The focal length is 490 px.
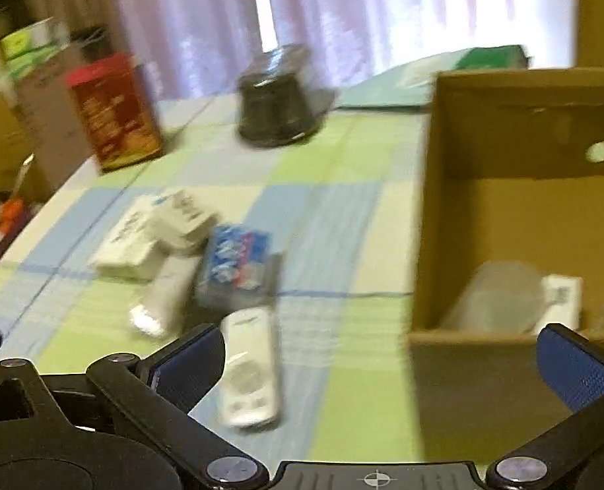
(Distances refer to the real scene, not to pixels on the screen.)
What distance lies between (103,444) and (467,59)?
26.20 inches

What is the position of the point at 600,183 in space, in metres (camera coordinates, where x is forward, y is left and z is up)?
(0.456, -0.316, 0.063)

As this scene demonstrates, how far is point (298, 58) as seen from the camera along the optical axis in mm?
674

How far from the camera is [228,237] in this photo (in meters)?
0.454

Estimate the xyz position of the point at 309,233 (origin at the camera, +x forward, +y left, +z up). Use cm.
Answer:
(50.3, -0.7, 1.2)

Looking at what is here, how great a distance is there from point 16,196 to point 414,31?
130.8 cm

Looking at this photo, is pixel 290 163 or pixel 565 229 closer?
pixel 565 229

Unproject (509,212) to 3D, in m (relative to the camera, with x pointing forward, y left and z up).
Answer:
(0.458, -0.205, 0.031)

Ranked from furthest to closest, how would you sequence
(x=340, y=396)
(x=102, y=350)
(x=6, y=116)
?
1. (x=6, y=116)
2. (x=102, y=350)
3. (x=340, y=396)

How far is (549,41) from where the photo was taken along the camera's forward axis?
0.849 metres

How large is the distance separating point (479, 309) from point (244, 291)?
19.4cm

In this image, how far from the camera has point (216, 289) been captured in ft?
1.360

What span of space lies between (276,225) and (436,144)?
191 mm

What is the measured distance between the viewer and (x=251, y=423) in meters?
0.328

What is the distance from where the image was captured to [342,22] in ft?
4.942

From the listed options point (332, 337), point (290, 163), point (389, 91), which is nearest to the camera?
point (332, 337)

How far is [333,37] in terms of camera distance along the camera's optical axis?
5.061 feet

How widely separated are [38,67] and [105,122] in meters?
0.795

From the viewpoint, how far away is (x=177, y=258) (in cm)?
49.8

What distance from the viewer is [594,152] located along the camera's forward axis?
45.3 centimetres

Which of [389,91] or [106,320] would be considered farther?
[389,91]

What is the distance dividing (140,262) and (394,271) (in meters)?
0.253

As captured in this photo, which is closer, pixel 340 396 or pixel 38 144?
pixel 340 396
